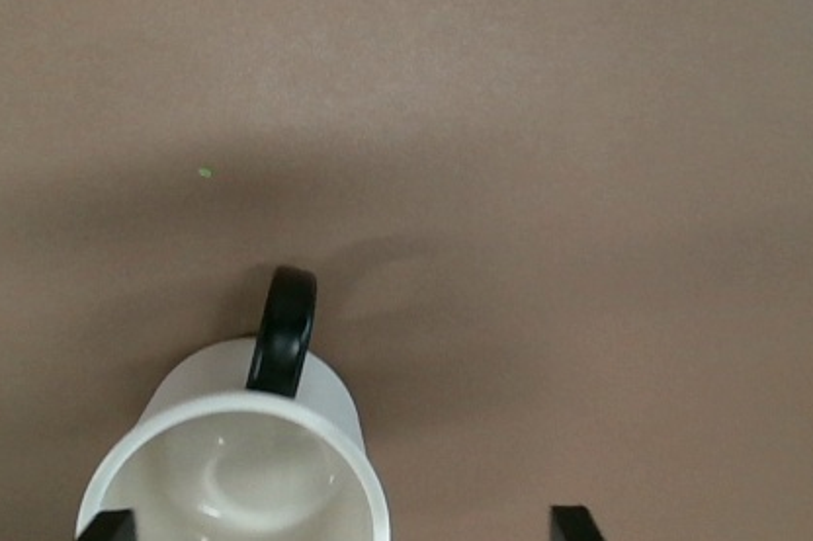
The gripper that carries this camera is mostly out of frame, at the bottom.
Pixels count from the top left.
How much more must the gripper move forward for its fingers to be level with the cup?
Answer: 6.0 in more.
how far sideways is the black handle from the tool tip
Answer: For the black handle: 1.0 in to the left.
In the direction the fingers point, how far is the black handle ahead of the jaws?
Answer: 3.9 in.
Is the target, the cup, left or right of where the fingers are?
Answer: I'm going with left.
